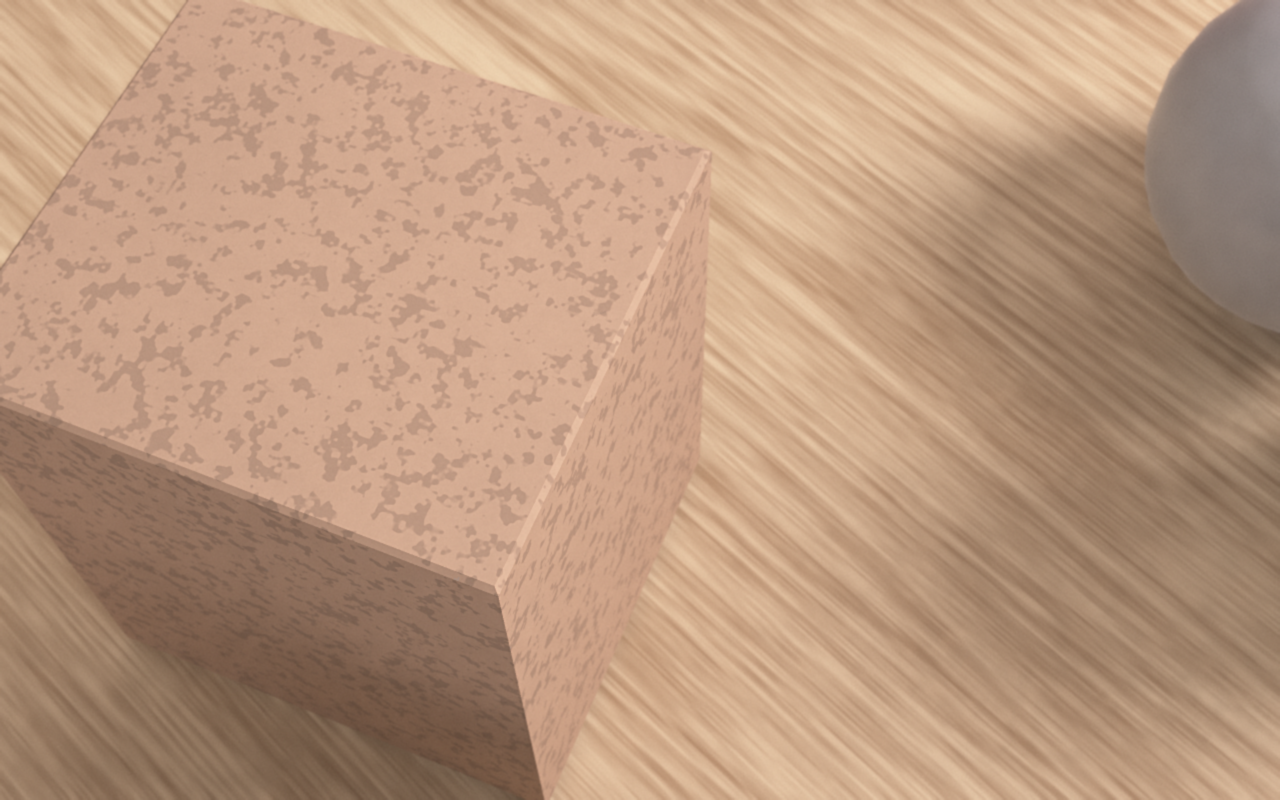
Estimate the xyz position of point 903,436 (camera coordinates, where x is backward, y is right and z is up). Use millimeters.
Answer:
(-322, 50, -7)

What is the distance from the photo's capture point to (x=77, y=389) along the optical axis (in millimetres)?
219

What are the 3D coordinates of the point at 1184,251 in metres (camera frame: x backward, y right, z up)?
(-0.309, 0.099, 0.027)

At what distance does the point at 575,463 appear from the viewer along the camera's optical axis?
221 mm

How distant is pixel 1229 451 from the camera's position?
320 millimetres

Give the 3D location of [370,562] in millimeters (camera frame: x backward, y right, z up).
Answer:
(-213, -34, -20)

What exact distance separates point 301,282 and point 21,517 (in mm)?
120

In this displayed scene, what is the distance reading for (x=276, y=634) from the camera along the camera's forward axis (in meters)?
0.26

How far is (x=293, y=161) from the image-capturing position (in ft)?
0.77

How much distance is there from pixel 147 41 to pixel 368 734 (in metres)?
0.17

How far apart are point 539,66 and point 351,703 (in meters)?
0.15

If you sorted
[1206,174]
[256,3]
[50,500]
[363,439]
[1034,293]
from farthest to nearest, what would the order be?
1. [256,3]
2. [1034,293]
3. [1206,174]
4. [50,500]
5. [363,439]

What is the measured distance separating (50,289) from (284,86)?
0.143ft

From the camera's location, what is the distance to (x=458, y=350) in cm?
22.1

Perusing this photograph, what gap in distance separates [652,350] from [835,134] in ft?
0.42

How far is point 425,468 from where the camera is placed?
0.21 metres

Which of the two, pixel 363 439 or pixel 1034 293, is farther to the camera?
pixel 1034 293

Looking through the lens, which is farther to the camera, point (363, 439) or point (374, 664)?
point (374, 664)

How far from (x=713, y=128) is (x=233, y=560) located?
0.16 metres

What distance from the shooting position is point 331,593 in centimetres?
23.2

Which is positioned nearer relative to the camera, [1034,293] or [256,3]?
[1034,293]

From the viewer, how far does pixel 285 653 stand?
10.60 inches

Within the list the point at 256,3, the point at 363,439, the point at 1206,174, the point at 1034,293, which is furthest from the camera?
the point at 256,3
